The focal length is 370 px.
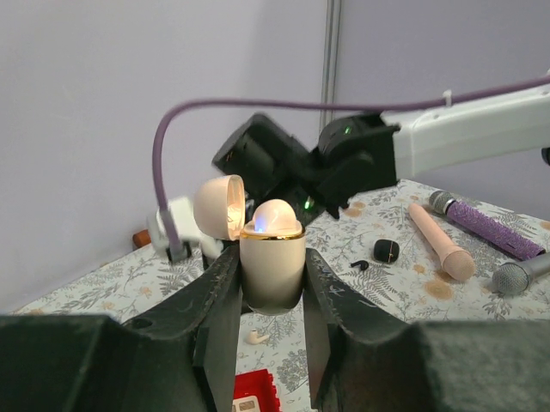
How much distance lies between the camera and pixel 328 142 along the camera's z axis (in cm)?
35.0

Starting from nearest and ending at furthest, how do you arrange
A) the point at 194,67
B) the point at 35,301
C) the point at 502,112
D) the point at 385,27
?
the point at 502,112 → the point at 35,301 → the point at 194,67 → the point at 385,27

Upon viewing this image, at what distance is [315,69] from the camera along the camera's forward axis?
978 millimetres

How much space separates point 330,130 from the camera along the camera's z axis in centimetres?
36.4

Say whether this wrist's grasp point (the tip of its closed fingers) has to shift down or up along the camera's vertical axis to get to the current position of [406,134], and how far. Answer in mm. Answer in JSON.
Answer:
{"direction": "up", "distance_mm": 85}

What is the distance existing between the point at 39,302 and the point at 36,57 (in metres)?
0.359

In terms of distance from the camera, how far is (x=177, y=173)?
73.0 cm

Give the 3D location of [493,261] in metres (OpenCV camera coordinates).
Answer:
(0.395, 0.100, 0.660)

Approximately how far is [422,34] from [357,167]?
2.243 ft

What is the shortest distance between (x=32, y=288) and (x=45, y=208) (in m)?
0.134

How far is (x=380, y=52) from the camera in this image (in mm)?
923

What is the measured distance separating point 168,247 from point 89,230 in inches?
14.22

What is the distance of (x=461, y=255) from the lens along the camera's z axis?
0.605 m

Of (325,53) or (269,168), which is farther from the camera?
(325,53)

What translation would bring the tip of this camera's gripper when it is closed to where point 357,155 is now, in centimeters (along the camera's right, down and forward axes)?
(7.5, -6.5, 18.0)

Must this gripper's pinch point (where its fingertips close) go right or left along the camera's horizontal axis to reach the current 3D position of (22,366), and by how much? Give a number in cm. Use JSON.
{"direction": "left", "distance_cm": 2.0}

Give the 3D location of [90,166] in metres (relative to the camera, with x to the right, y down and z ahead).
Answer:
(-0.296, -0.063, 0.592)

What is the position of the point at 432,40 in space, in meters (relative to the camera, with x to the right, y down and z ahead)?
(0.359, -0.377, 0.837)

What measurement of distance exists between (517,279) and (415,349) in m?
0.646

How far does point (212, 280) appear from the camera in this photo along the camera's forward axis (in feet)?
0.344

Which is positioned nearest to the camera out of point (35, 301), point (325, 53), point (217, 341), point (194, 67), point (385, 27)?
point (217, 341)

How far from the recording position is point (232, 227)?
4.75 inches

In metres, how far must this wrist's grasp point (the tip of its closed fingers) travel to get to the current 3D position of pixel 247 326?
0.410

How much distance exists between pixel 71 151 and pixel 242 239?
54.1 centimetres

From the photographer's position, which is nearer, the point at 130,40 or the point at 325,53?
the point at 130,40

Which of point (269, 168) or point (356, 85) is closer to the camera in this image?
point (269, 168)

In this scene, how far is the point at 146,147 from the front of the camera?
660 millimetres
